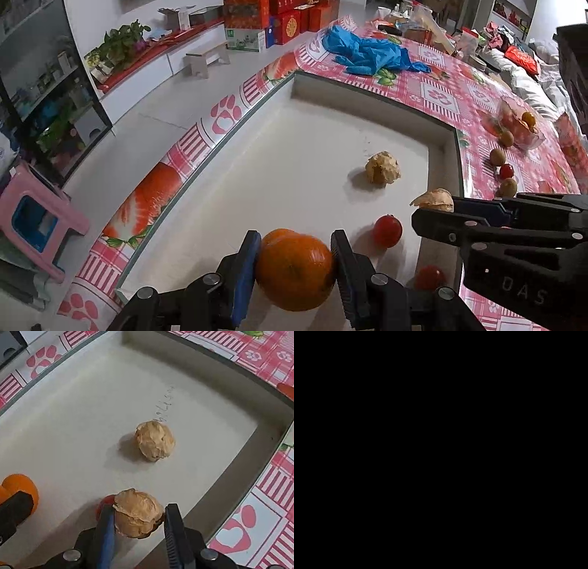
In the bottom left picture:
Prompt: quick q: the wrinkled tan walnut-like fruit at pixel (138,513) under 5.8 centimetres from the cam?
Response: no

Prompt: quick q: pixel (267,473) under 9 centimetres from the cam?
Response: no

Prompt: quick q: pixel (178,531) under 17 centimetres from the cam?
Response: yes

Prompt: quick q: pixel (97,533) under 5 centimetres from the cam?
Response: no

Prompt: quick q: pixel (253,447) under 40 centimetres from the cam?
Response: yes

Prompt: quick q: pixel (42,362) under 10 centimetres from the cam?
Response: no

